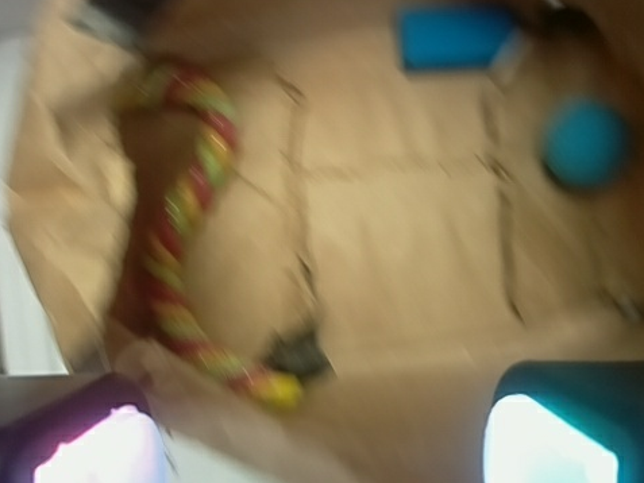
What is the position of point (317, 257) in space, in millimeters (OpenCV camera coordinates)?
(-2, 8, 235)

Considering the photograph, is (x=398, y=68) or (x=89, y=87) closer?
(x=89, y=87)

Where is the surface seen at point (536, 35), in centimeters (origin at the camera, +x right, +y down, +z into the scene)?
(11.9, -11.4, 24.2)

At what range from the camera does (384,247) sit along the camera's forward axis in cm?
23.7

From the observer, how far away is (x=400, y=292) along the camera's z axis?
23.6cm

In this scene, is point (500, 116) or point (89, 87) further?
point (500, 116)

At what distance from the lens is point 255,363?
0.226 m

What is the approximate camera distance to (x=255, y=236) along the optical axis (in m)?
0.235

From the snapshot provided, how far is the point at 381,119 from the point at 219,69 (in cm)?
9.3

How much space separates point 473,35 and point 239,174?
148 millimetres

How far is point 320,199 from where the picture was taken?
0.239 m

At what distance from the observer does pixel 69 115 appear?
0.451 feet

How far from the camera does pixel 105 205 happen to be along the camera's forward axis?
136mm

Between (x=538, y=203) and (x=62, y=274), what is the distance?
22.3 cm

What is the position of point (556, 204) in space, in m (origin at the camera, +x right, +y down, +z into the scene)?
(0.125, -0.020, 0.235)

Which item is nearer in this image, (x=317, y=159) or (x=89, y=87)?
(x=89, y=87)

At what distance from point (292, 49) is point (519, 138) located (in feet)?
0.437

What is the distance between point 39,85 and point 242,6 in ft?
0.421

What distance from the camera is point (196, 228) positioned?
0.234m

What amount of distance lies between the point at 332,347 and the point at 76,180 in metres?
0.147

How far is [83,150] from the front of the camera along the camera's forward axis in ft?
0.455
